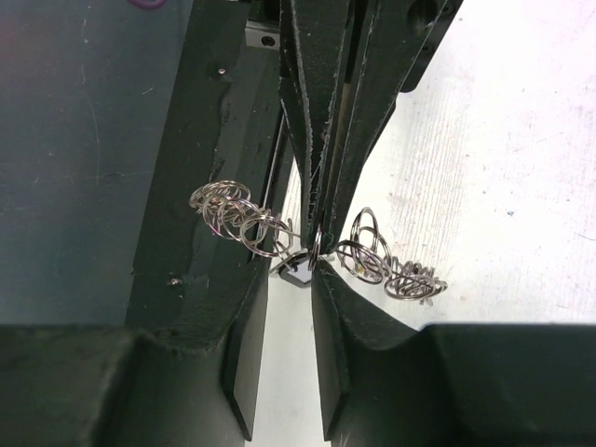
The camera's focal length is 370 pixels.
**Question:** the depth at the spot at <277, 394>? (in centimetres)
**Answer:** 37.5 centimetres

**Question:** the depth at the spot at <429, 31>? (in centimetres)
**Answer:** 10.3 centimetres

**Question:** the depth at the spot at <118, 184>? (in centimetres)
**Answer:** 43.2 centimetres

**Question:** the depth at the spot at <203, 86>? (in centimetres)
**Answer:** 42.2 centimetres

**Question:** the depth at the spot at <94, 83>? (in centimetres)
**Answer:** 45.1 centimetres

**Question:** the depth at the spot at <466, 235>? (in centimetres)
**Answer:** 35.6 centimetres

